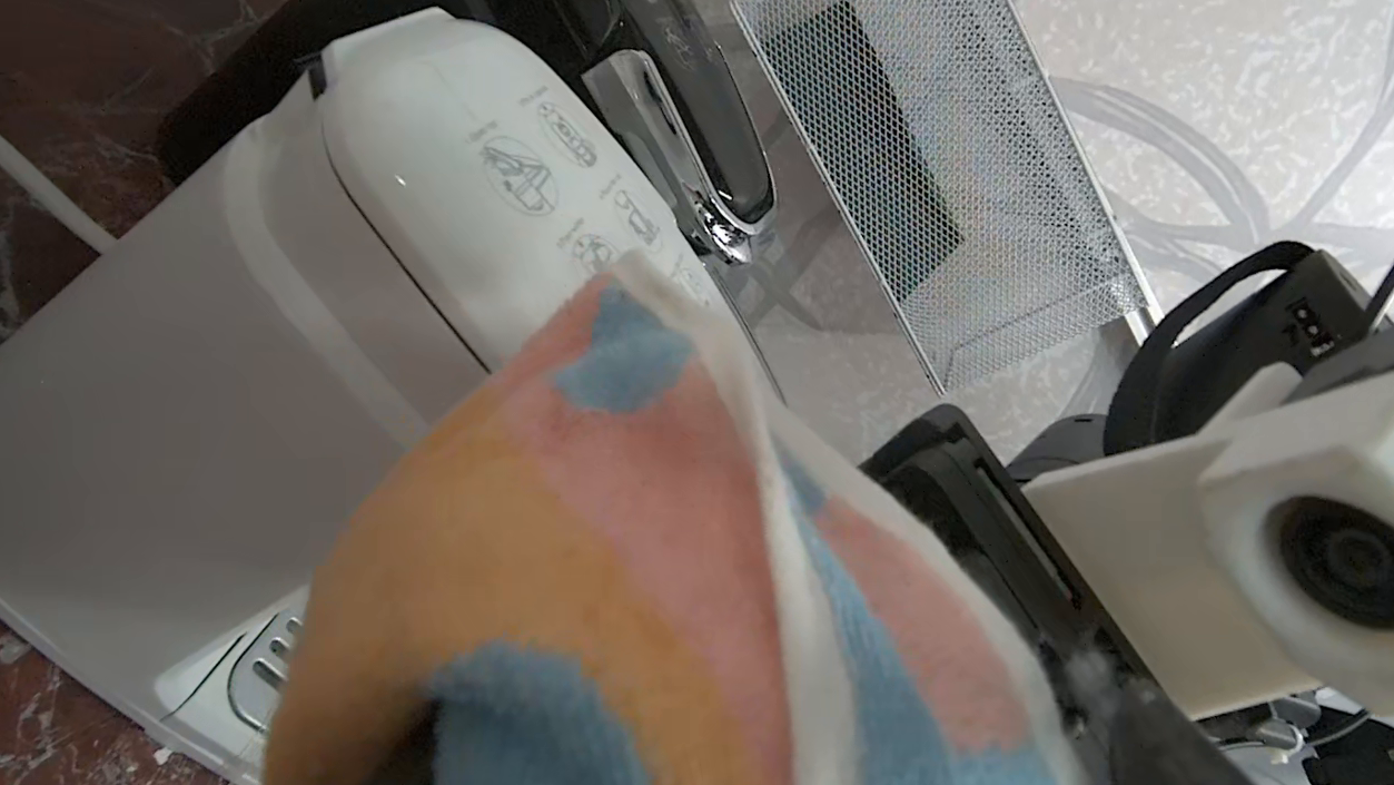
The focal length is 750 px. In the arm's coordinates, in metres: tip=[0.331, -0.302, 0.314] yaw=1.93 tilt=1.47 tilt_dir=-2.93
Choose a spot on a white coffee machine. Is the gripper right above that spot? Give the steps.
White coffee machine: pixel (432, 149)
Spot straight below the gripper: below the image
Gap right in the image ≈ -0.065 m
Gap up in the image ≈ 0.122 m
Image right, in the arm's axes = (cos(yaw), sin(yaw)) = (cos(1.93), sin(1.93)) = (-0.352, 0.936)
Image up, in the arm's axes = (-sin(yaw), cos(yaw)) = (-0.936, -0.352)
Move = gap right · image right + gap up · image up = -0.065 · (-0.352, 0.936) + 0.122 · (-0.936, -0.352) = (-0.091, -0.104) m
Goal = tip + move = (0.331, -0.302) + (-0.091, -0.104) = (0.240, -0.406) m
Distance to move = √((-0.091)² + (-0.104)²) = 0.138 m
Lined up (within 0.02 m)? 0.138 ≥ 0.02, so no
